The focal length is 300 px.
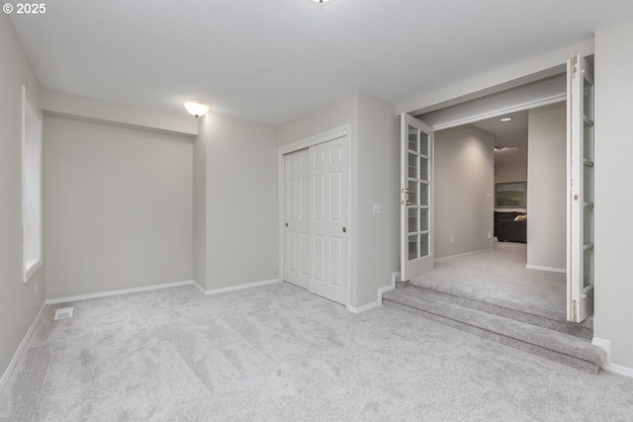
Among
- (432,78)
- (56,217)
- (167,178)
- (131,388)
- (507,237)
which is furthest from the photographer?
(507,237)

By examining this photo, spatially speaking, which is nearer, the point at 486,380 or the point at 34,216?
the point at 486,380

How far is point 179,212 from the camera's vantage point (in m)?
4.48

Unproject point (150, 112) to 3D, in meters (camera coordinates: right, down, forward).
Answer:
(-2.24, -1.34, 4.00)

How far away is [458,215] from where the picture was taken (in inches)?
222

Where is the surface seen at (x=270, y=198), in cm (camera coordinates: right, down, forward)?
(-73, -21, 472)

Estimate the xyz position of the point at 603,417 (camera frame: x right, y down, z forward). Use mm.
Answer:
(1619, 1164, 1664)

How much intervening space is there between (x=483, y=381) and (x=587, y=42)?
2717 millimetres

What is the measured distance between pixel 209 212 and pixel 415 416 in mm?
3348

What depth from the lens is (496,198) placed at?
413 inches

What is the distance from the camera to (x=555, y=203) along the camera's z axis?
14.3ft

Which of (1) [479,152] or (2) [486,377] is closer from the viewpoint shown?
(2) [486,377]

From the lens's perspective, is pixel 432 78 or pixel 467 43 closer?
pixel 467 43

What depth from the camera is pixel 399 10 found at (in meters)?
2.01

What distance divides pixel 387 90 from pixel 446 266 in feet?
9.02

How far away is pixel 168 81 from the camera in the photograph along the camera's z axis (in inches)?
122

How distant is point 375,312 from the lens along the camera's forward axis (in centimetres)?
338

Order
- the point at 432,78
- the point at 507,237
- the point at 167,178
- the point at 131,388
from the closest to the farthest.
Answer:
the point at 131,388, the point at 432,78, the point at 167,178, the point at 507,237

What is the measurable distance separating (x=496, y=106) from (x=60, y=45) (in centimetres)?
434

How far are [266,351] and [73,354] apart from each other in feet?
5.06

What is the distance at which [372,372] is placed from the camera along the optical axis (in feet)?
6.98

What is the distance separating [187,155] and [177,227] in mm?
1117

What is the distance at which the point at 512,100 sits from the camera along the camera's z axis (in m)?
3.30
